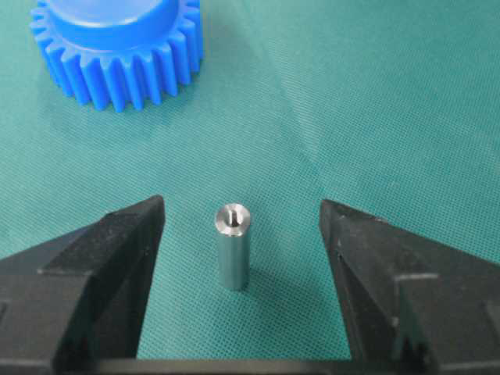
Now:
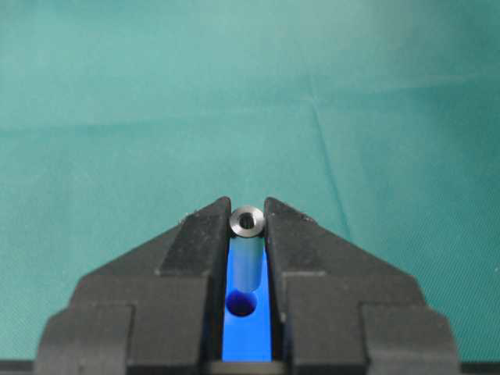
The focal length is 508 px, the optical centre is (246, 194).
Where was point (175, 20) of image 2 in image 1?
out of view
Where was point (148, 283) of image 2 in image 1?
on the gripper
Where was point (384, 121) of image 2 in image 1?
out of view
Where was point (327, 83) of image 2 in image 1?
out of view
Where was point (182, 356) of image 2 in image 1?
on the gripper
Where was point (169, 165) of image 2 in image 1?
out of view
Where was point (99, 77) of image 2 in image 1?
out of view
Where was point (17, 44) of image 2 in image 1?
out of view
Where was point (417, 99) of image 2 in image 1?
out of view
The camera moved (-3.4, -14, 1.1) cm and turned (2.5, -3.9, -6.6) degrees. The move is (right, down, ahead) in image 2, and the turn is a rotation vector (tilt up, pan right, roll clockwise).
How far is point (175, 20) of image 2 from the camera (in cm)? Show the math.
Match in image 1: out of view, so can't triangulate
Depth by eye ≈ 40.4 cm
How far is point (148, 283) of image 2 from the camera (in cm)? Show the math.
Match in image 1: it moves with the camera, so can't triangulate
Depth by eye ≈ 9.2 cm
